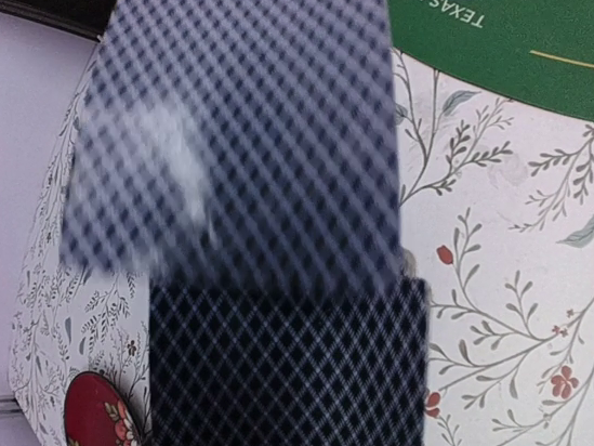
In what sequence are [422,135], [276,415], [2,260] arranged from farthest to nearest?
[2,260] > [422,135] > [276,415]

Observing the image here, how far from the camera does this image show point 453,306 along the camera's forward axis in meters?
0.180

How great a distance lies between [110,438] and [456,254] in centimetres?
34.4

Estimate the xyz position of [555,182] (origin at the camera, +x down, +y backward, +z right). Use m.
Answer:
(-0.022, -0.163, 0.138)

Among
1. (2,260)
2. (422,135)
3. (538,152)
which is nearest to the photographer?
(538,152)

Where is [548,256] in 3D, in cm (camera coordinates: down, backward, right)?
(1.6, -16.0, 13.0)

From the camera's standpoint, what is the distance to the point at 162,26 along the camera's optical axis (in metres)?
0.061

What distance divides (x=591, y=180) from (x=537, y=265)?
0.184 feet

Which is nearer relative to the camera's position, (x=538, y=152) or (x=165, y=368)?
(x=165, y=368)

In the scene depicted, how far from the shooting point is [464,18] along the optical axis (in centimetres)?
20.1

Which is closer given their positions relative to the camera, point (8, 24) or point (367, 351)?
point (367, 351)

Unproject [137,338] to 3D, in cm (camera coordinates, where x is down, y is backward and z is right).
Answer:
(10.2, -29.5, -14.1)

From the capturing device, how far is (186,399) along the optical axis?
5.1 centimetres

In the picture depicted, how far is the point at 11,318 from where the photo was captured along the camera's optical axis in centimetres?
46.7

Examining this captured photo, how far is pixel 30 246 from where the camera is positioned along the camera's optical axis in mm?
460

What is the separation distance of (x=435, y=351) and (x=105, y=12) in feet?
1.551

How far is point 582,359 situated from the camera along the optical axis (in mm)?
140

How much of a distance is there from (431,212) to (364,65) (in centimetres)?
15.3

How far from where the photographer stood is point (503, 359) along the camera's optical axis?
16.1 centimetres

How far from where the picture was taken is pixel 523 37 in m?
0.180

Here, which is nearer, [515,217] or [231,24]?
[231,24]

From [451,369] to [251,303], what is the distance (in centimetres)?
16.4

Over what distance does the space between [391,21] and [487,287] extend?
0.185 meters
